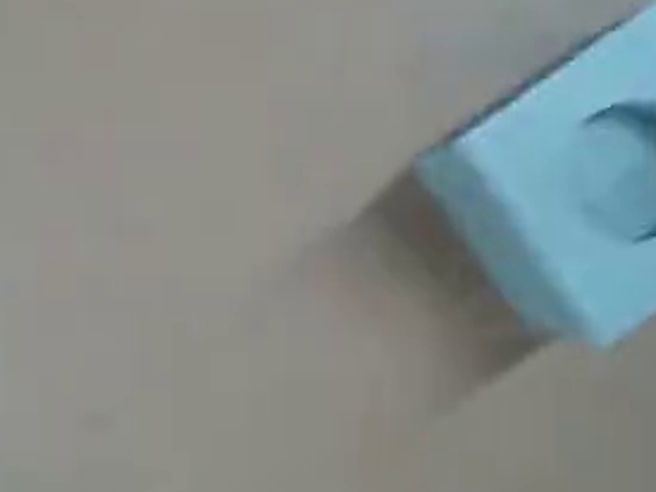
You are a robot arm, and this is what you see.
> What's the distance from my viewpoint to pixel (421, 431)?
The depth is 42.5 cm.
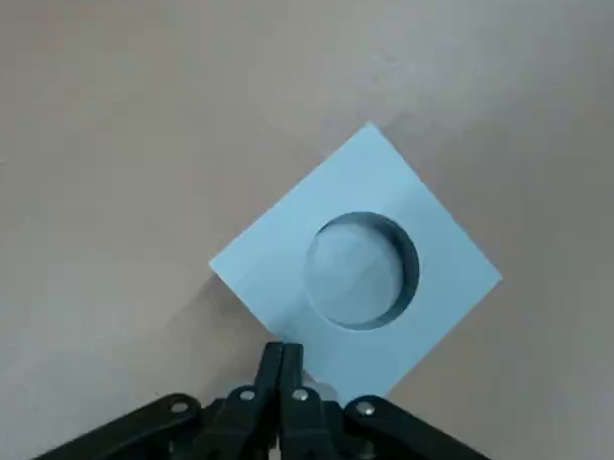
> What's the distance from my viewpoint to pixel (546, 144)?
The depth is 26.5 cm.
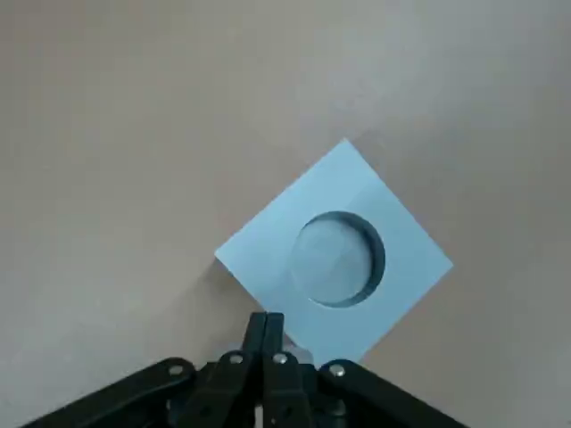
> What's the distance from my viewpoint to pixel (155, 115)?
The depth is 25.0 cm.
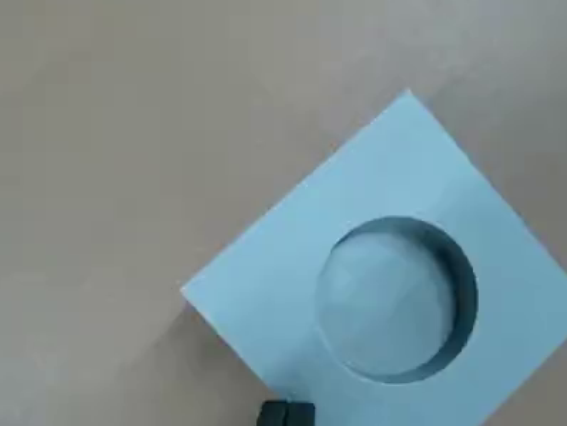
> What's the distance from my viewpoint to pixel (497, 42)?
The depth is 25.5 cm.
